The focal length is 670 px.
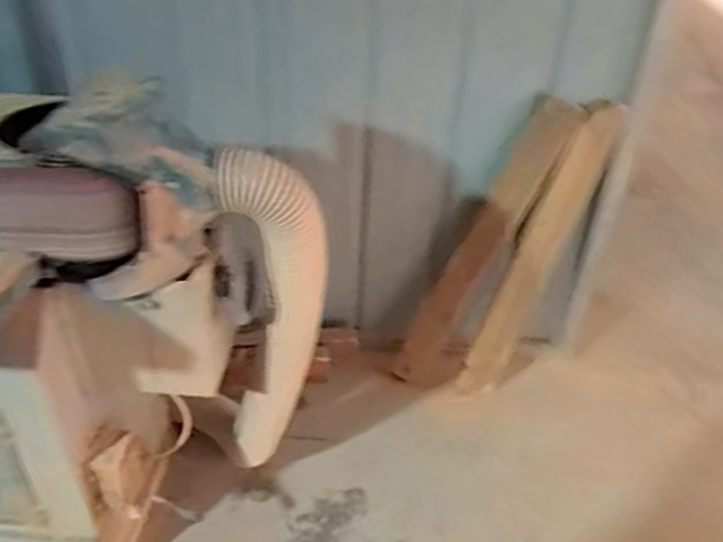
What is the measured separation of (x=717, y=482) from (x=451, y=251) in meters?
0.931

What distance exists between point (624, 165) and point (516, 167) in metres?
0.278

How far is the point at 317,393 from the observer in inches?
79.05

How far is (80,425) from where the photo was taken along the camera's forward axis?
128.5cm

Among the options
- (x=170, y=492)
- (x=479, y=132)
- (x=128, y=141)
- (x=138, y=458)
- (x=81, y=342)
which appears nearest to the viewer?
(x=128, y=141)

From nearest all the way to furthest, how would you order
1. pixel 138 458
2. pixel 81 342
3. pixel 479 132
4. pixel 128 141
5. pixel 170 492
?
pixel 128 141 < pixel 81 342 < pixel 138 458 < pixel 170 492 < pixel 479 132

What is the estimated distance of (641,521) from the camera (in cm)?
164.1

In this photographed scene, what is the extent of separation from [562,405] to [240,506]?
0.941 metres

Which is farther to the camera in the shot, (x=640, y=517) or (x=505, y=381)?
(x=505, y=381)

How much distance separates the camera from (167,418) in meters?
1.766

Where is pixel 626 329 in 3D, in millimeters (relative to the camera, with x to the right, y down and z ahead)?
(858, 191, 2174)

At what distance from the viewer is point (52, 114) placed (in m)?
1.020

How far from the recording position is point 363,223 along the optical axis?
6.790 feet

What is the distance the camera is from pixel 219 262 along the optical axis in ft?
4.178

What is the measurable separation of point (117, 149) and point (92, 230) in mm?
150

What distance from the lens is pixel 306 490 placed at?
1740mm

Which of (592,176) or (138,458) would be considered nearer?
(138,458)

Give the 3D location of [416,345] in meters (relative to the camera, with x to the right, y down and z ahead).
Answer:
(0.166, 0.225, 2.025)

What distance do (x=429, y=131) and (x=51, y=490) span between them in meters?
1.259

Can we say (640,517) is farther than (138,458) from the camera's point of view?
Yes

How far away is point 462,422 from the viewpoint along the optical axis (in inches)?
74.13

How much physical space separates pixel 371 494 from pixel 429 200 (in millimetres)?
861

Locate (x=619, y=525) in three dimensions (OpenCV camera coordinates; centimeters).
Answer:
(62.6, 61.9, 162.9)
